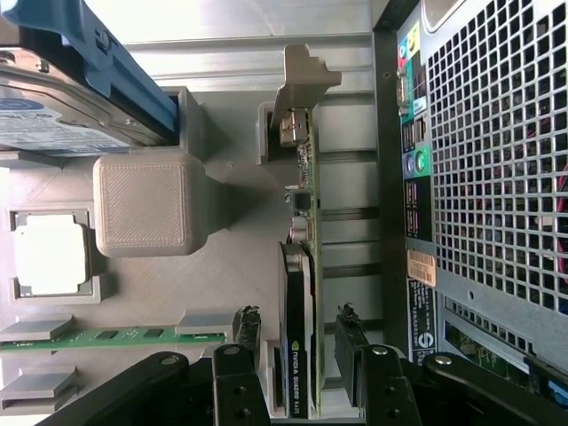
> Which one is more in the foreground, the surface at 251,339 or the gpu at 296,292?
The surface at 251,339
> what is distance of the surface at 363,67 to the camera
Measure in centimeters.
About 24.0 cm
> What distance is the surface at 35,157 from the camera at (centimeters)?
About 20.5 cm
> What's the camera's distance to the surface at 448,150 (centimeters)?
About 16.9 cm
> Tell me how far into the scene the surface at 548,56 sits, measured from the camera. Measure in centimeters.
About 10.6 cm
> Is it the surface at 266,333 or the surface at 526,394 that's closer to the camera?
The surface at 526,394
